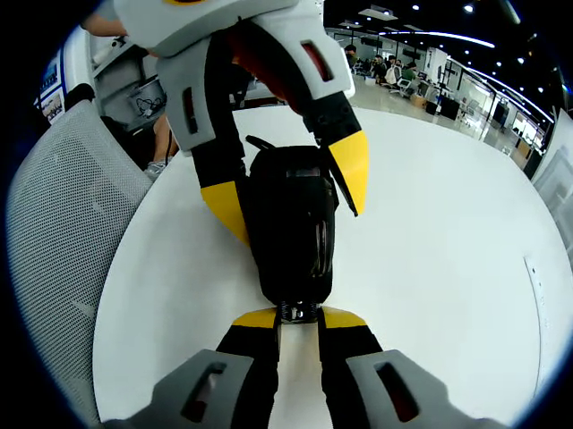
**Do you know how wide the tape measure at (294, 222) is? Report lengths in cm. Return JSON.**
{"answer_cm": 4.7}

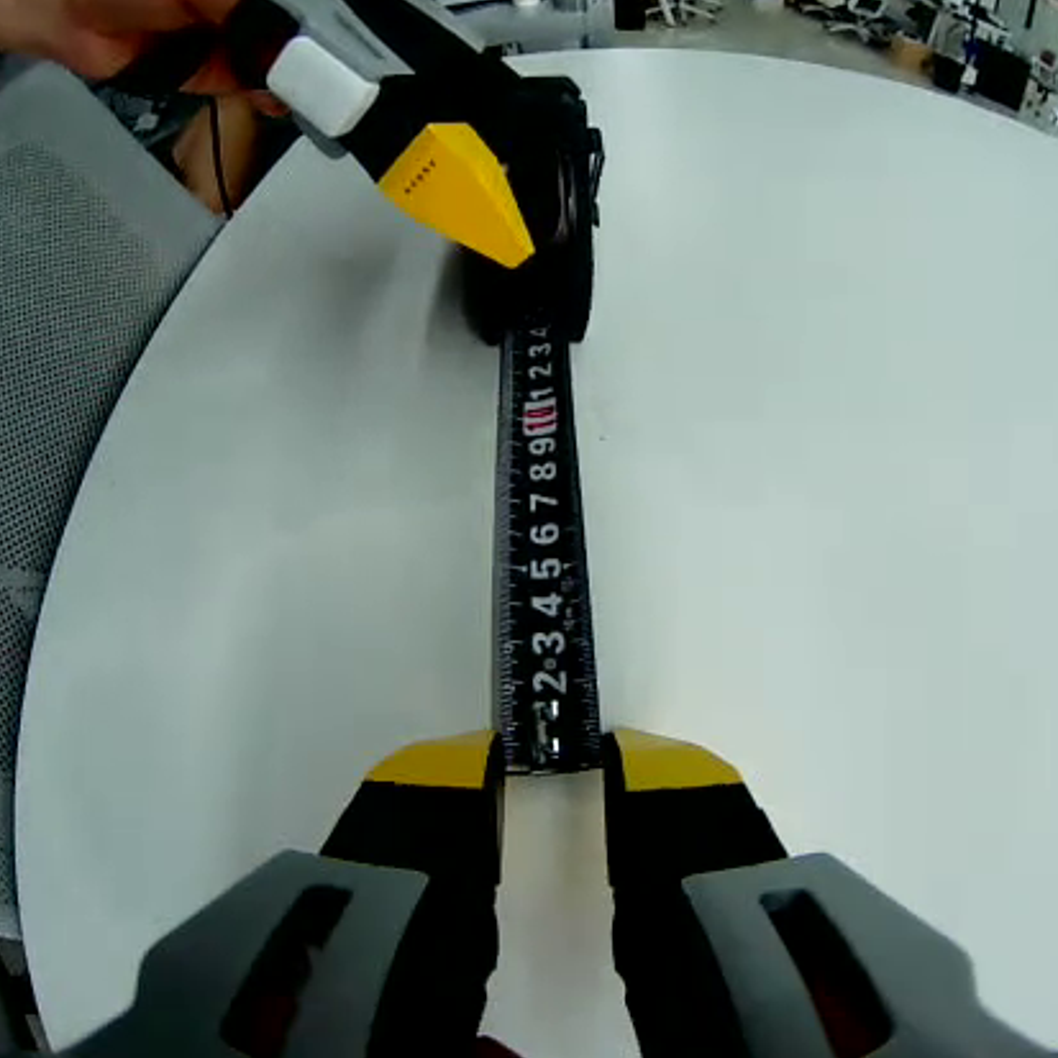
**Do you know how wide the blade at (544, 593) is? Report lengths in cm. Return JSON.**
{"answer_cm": 2.3}

